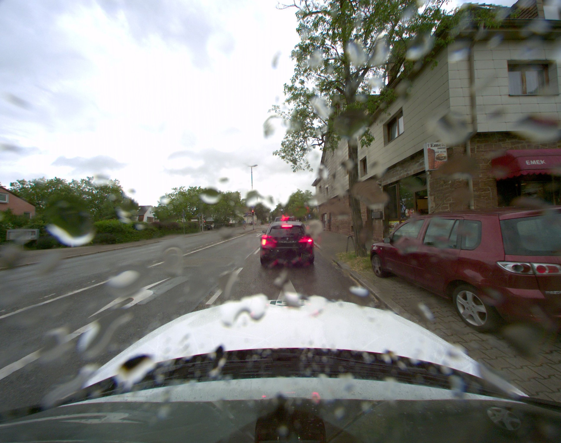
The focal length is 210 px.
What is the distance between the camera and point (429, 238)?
357cm

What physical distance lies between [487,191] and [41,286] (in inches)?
507

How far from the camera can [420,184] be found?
8.45 metres

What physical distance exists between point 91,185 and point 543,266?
71.4 metres

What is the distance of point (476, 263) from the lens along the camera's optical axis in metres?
2.60

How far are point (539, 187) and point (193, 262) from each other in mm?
12448

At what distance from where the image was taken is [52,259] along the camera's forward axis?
10927mm

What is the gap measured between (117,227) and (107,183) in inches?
1890

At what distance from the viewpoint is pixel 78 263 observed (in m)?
9.06

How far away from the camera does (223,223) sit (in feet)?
198

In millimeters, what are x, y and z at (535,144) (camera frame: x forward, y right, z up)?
(6689, 8012, 2373)

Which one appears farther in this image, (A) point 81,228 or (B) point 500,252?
(A) point 81,228

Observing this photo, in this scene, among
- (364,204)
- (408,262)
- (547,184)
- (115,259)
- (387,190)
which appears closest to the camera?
(408,262)

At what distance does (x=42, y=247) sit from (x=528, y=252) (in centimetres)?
2672

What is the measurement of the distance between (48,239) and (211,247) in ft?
51.6

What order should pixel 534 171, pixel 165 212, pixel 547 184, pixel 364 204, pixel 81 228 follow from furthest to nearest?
1. pixel 165 212
2. pixel 81 228
3. pixel 364 204
4. pixel 547 184
5. pixel 534 171

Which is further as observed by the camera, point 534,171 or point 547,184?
point 547,184

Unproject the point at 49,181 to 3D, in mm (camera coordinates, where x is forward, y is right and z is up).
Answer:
(52229, -58445, 9541)

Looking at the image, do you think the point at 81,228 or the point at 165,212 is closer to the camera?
the point at 81,228

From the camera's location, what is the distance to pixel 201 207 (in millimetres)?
56635

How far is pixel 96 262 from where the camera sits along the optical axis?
888 cm

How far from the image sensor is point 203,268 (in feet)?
22.5

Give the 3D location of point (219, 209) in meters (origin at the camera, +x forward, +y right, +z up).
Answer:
(58.75, -18.22, 2.99)
